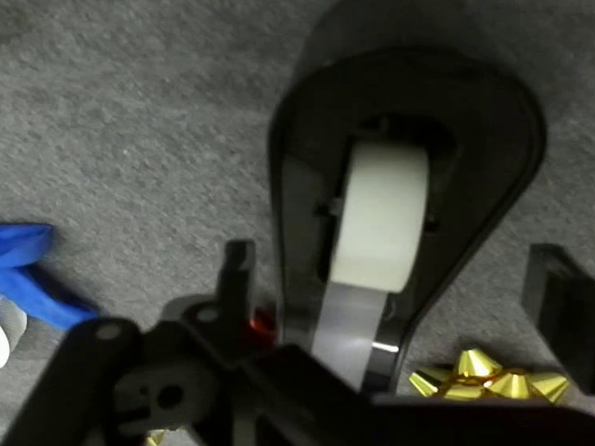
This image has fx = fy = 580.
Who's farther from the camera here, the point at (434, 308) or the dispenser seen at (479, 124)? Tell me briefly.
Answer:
Farther: the point at (434, 308)
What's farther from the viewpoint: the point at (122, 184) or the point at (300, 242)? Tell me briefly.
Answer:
It would be the point at (122, 184).
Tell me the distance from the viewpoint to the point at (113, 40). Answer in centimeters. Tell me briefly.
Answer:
19.2 cm or so.
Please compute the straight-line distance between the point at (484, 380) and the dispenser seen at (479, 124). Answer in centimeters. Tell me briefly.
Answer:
I get 17.9 cm.
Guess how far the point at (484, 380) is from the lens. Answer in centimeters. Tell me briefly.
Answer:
I'd say 27.6 cm.
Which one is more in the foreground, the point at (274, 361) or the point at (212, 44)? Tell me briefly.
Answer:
The point at (274, 361) is the nearer one.
